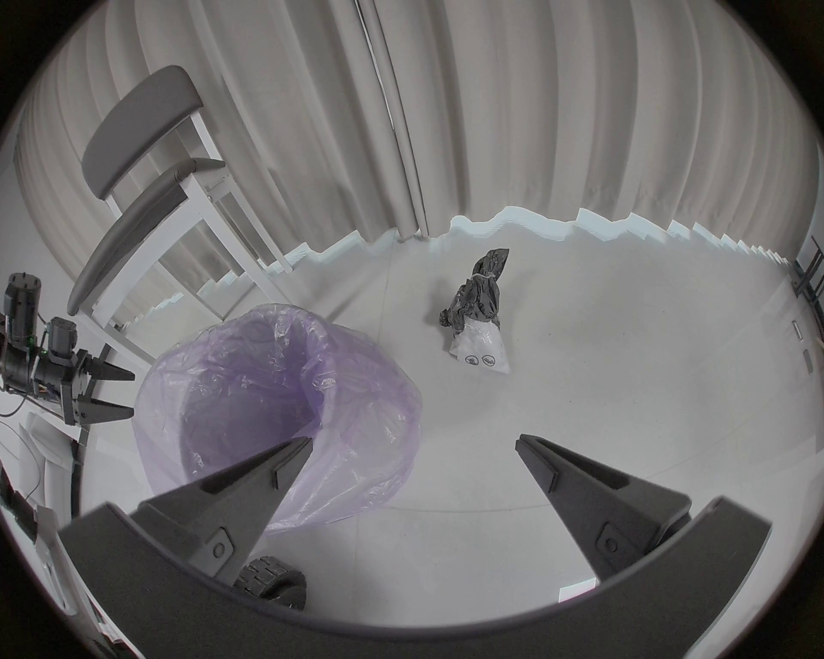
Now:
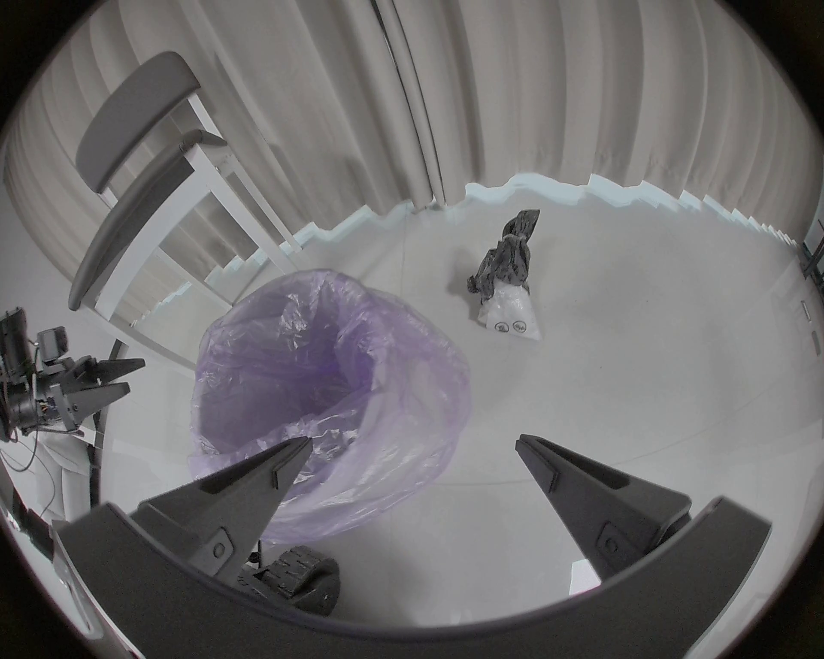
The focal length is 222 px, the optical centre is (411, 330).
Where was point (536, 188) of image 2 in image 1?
[524, 223]
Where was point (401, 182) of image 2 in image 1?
[388, 212]
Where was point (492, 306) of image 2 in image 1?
[463, 339]
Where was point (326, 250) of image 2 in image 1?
[316, 272]
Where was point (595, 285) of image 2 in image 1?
[571, 318]
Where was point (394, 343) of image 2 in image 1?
[344, 384]
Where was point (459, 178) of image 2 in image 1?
[445, 210]
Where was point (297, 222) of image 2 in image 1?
[290, 242]
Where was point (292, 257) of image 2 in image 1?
[281, 278]
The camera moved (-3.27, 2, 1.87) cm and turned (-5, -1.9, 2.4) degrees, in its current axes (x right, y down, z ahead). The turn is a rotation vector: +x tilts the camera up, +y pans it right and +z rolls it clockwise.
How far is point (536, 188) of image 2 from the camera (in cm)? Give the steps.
In image 1: (524, 223)
Lens distortion: too large to triangulate
Estimated depth ≈ 56.2 cm
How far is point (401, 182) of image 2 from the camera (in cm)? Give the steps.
In image 1: (388, 212)
Lens distortion: too large to triangulate
Estimated depth ≈ 58.6 cm
